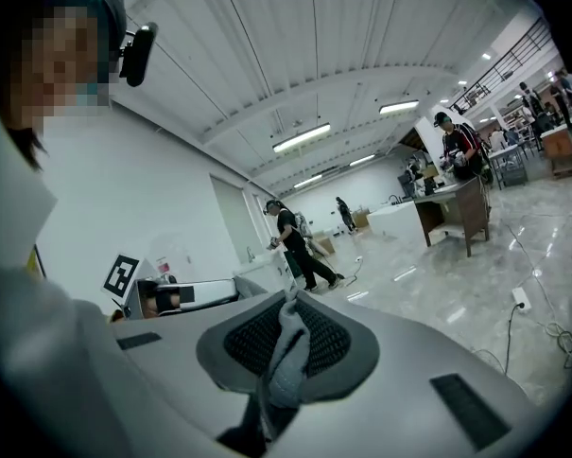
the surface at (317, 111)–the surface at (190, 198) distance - 8.5 feet
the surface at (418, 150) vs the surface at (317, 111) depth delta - 4.1 feet
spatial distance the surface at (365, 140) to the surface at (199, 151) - 15.1 feet
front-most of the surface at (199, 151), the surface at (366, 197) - the surface at (199, 151)
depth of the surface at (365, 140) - 12.3 feet
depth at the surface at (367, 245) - 9.6 feet
